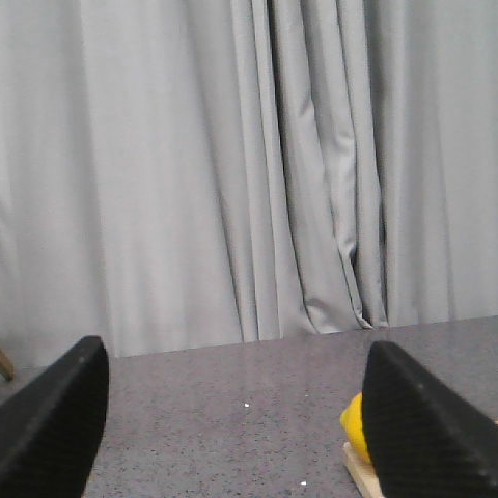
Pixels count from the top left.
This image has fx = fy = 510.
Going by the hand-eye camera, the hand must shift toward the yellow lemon down.
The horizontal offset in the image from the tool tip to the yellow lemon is 9.7 cm right.
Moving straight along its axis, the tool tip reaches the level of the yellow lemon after 24.9 cm.
